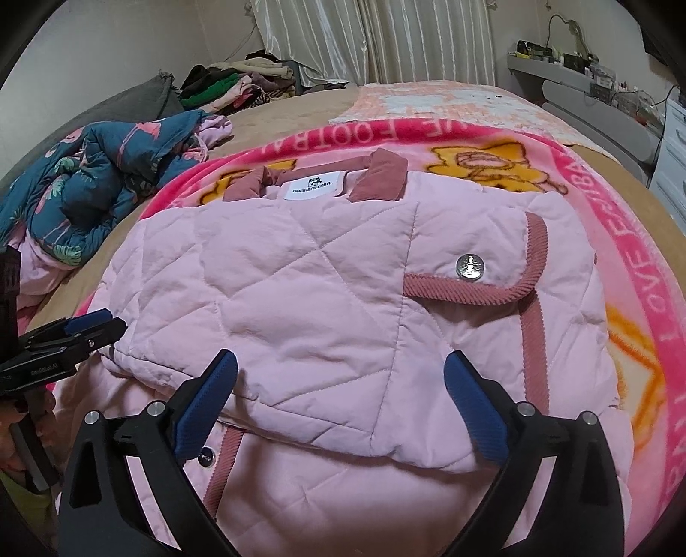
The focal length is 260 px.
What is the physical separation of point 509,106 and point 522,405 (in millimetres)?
963

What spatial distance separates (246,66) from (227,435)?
2.373 metres

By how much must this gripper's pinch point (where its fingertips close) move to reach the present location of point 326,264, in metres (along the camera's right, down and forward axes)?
(-0.009, -0.046, 0.011)

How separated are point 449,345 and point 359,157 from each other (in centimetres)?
30.2

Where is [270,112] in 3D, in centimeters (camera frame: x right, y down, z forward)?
(-32.5, -78.1, 100.8)

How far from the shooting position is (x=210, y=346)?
12.2 cm

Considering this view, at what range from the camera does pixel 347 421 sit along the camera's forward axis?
9.7cm

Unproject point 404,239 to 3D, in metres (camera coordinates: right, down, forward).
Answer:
(0.034, -0.023, 0.139)

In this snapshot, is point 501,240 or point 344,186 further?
point 344,186

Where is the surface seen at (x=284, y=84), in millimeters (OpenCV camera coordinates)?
(-479, -1683, 1753)

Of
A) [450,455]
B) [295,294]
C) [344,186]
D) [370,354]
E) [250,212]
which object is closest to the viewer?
[450,455]

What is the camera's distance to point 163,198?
475 mm

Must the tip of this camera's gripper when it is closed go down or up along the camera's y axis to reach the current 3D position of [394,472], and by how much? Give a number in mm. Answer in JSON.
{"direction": "down", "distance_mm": 58}

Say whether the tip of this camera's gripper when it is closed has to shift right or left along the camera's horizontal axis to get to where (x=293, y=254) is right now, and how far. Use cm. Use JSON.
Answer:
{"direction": "left", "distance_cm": 2.8}

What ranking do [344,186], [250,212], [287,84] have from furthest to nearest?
[287,84], [344,186], [250,212]

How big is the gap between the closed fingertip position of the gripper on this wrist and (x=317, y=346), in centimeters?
2.0

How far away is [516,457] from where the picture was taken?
44mm

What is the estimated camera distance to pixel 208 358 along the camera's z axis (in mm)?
118

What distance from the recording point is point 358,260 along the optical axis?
138 mm

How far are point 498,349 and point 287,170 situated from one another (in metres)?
0.437

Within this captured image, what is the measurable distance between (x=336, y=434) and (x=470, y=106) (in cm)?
89.3

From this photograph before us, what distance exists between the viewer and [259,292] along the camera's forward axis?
0.136 meters

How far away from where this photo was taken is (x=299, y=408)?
0.103 metres

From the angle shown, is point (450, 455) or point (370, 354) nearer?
point (450, 455)

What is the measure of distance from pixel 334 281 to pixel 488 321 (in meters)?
0.078

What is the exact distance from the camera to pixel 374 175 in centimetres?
26.7

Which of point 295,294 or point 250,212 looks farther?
point 250,212
